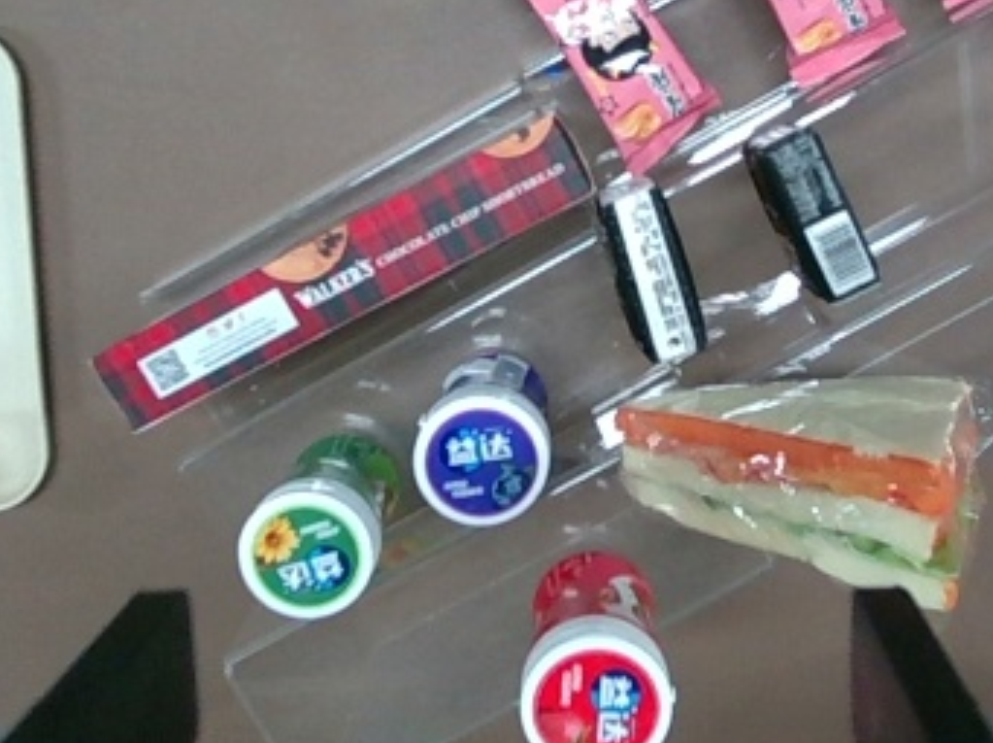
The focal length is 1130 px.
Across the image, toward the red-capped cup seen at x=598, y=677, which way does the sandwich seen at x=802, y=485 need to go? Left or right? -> left
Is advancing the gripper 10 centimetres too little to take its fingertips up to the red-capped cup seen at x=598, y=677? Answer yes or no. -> yes
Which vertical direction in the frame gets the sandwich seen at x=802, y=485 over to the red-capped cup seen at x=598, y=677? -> down
